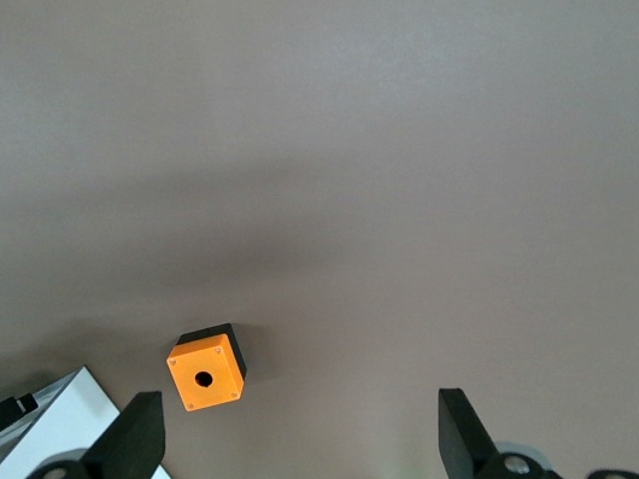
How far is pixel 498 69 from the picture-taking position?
0.538m

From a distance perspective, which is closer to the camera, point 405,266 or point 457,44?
point 457,44

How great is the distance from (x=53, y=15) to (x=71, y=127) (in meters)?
0.125

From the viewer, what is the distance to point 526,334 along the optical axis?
634 millimetres

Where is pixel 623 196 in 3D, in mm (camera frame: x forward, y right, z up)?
(579, 389, 55)

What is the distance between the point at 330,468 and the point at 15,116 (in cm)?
63.4

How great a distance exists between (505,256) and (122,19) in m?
0.547

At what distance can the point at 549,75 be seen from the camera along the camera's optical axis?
1.770ft

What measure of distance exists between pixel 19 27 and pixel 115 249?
27.7 centimetres

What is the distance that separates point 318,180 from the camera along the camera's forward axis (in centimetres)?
57.7

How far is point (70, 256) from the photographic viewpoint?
0.606m

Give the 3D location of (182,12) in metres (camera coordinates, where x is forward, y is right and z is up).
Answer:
(0.525, -0.156, 0.258)

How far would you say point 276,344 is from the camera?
64.0 centimetres

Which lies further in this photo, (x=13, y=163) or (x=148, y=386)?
(x=148, y=386)

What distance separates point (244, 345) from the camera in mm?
641

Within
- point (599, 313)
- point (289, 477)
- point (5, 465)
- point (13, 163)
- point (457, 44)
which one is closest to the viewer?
point (5, 465)

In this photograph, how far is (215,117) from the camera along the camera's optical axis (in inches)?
21.94

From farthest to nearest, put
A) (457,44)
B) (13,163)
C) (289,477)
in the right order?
1. (289,477)
2. (13,163)
3. (457,44)

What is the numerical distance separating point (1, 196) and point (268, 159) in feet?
1.100

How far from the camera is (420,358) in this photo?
64.5cm

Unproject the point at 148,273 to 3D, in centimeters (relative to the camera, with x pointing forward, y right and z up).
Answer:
(61.2, -22.1, -4.3)

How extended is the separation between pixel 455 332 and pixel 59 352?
1.765 feet

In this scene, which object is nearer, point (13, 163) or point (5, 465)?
point (5, 465)
